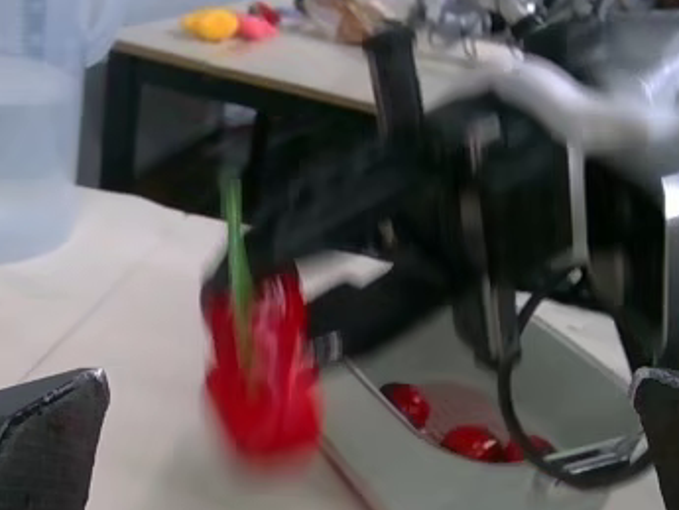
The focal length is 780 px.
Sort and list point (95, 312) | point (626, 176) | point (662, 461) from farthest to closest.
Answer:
point (95, 312) → point (626, 176) → point (662, 461)

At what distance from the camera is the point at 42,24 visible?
1.759 feet

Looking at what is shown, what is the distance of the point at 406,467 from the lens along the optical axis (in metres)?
0.352

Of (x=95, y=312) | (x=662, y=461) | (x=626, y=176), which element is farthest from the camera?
(x=95, y=312)

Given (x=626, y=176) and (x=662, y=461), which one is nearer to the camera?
(x=662, y=461)

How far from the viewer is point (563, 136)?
0.192m

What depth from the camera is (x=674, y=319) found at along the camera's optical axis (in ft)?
0.554

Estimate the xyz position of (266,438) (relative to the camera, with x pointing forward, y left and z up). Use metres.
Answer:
(0.179, 0.017, -0.043)

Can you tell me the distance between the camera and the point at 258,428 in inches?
7.02

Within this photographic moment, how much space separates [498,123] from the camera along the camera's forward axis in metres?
0.199

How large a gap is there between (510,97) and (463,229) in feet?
0.114

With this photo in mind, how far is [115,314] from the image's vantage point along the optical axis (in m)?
0.534

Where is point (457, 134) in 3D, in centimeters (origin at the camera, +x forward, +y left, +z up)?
(20.0, -2.9, 2.9)

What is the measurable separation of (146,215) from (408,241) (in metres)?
0.524

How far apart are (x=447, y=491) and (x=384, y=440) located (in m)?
0.038

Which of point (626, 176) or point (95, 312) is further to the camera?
point (95, 312)

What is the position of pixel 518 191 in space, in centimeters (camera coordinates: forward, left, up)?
(19.2, -4.3, 1.5)

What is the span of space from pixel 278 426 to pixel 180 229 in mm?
530

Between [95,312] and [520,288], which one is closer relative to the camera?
[520,288]

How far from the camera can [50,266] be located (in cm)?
57.9

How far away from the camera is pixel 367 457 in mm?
372

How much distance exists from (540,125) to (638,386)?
0.108m

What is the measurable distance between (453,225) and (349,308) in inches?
1.53
